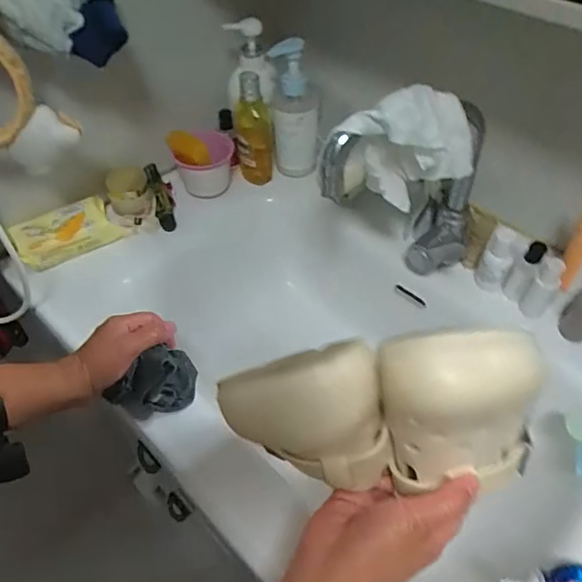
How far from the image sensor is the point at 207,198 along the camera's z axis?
722 mm

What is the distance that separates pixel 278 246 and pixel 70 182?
0.29 metres

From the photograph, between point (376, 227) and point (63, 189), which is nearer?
point (63, 189)

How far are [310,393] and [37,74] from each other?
490mm

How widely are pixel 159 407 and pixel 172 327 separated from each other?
0.08 meters

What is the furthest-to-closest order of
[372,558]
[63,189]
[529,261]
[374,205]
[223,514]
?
[374,205] > [63,189] > [529,261] > [223,514] > [372,558]

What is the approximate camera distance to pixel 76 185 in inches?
24.69

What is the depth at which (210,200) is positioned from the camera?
2.372ft

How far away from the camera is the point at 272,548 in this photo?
427 millimetres

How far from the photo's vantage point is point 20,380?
437 millimetres

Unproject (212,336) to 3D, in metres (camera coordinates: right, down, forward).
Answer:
(-0.114, 0.066, 0.728)

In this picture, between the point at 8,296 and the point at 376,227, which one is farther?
the point at 376,227

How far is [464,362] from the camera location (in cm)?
27.6

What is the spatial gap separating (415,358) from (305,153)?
505 millimetres

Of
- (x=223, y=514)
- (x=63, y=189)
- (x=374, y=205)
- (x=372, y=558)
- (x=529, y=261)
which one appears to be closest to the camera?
(x=372, y=558)

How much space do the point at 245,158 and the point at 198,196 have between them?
8.7 centimetres

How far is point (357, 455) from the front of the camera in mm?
345

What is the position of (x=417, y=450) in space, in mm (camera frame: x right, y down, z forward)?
(84, 105, 331)

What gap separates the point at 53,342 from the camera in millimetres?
649

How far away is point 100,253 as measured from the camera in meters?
0.64

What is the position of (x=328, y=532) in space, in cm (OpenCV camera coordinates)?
(2.4, 15.5, 32.1)

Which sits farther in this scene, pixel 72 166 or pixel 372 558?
pixel 72 166

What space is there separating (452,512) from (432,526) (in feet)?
0.05
